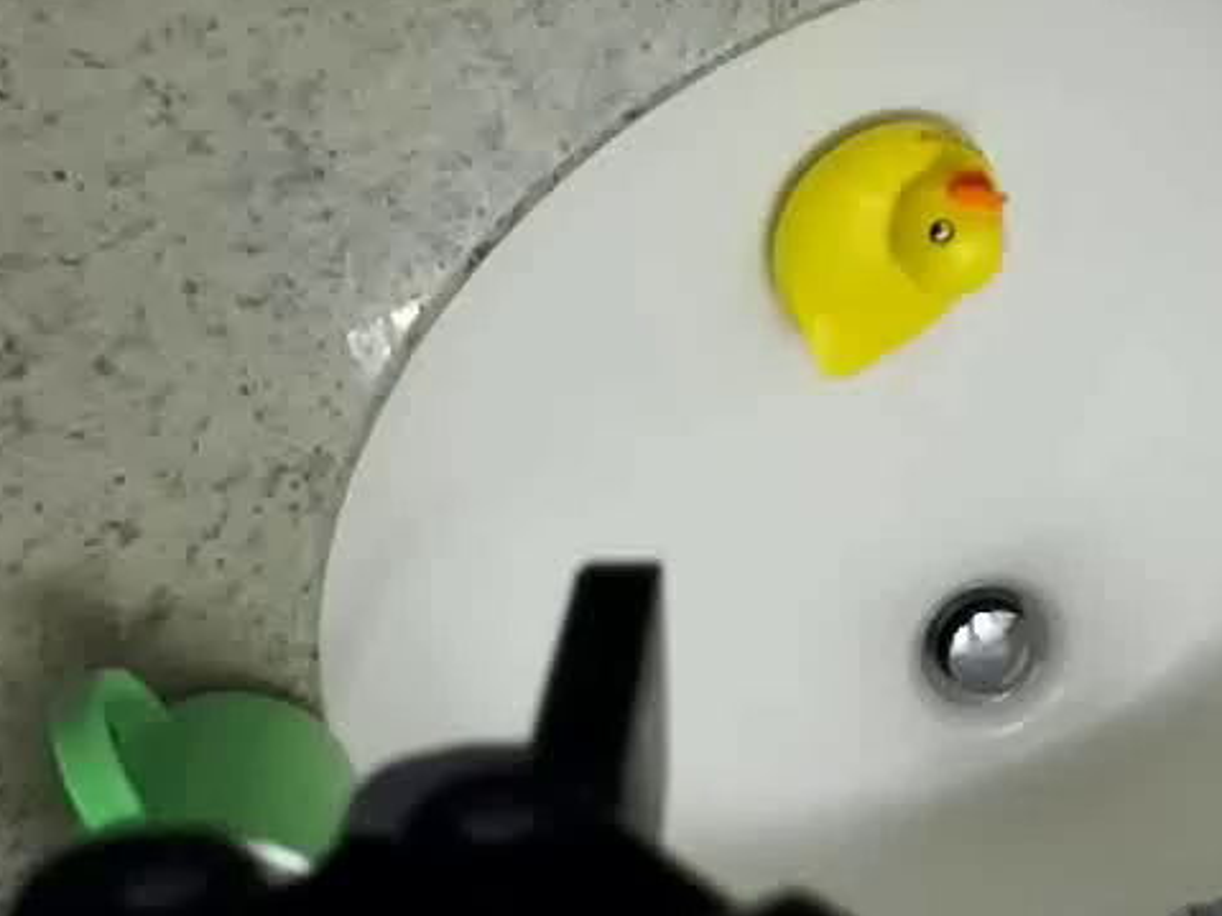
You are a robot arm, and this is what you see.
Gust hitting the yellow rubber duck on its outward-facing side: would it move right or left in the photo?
left
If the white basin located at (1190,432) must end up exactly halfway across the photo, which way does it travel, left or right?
left
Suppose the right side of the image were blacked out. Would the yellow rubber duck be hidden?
yes
